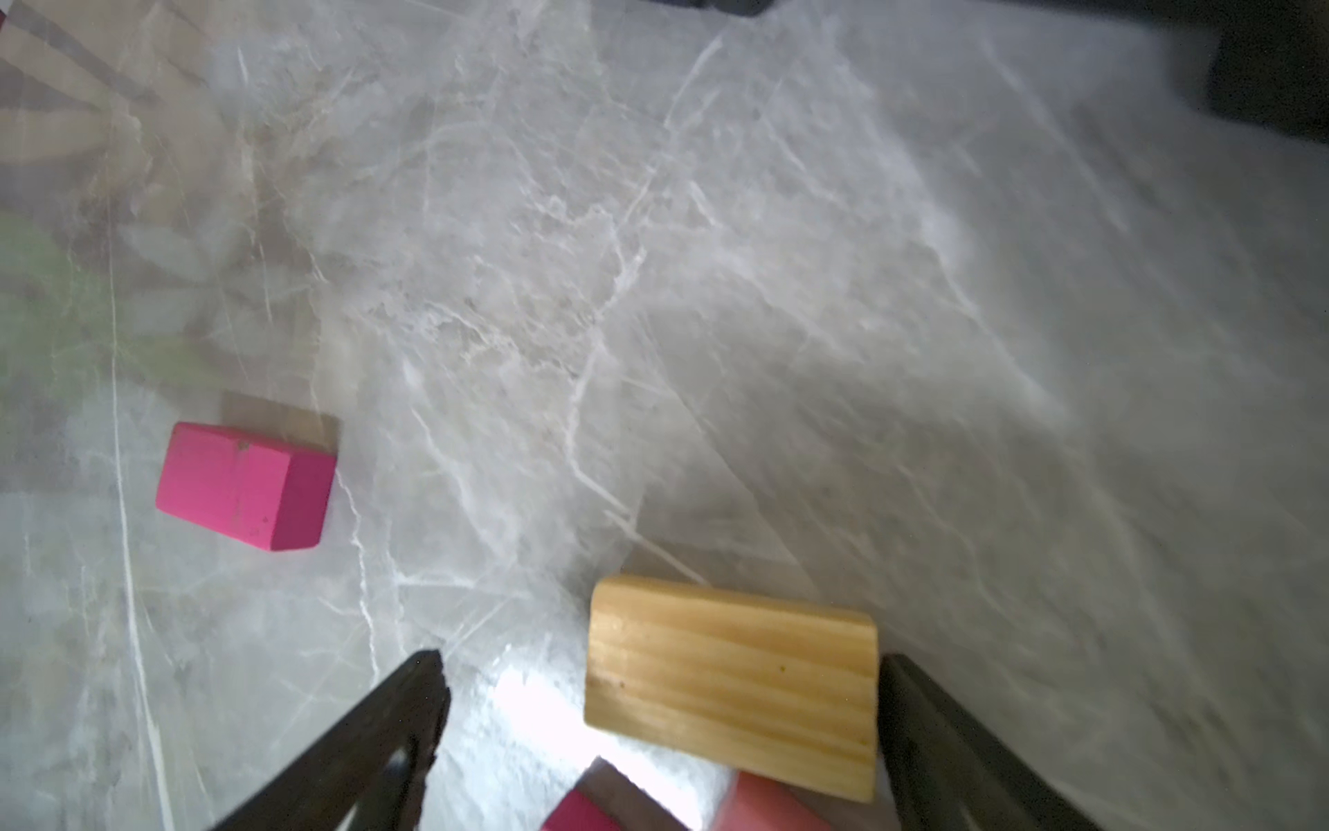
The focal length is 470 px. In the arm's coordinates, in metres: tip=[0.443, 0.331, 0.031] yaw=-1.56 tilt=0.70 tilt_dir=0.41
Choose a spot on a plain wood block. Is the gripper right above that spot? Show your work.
Plain wood block: pixel (729, 683)
Where the gripper would land: (667, 676)
Offset right in the picture ≈ 0.013 m
Offset up in the picture ≈ 0.000 m
Picture right, in the arm's axes = (cos(yaw), sin(yaw)) = (cos(-1.56), sin(-1.56)) = (0.011, -1.000)
Picture up, in the arm's axes = (-sin(yaw), cos(yaw)) = (1.000, 0.011)
Move = offset right × picture right + offset up × picture up = 0.013 × (0.011, -1.000) + 0.000 × (1.000, 0.011) = (0.000, -0.013) m
Goal = tip + move = (0.443, 0.331) + (0.000, -0.013) = (0.443, 0.318) m
Distance to move = √(0.000² + (-0.013)²) = 0.013 m
Lined up (within 0.02 m)? 0.013 < 0.02, so yes
